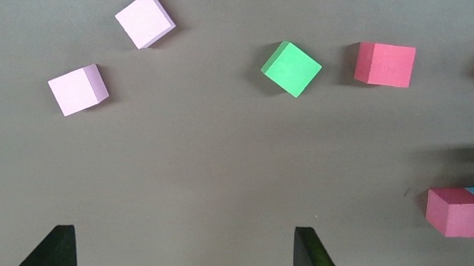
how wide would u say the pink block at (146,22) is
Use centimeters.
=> Approx. 6.5 centimeters
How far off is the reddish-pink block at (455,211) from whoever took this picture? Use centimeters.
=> Approx. 58.8 centimeters
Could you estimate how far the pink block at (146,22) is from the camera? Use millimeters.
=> Approx. 544 millimeters
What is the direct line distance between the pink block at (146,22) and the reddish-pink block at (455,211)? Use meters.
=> Approx. 0.569 meters
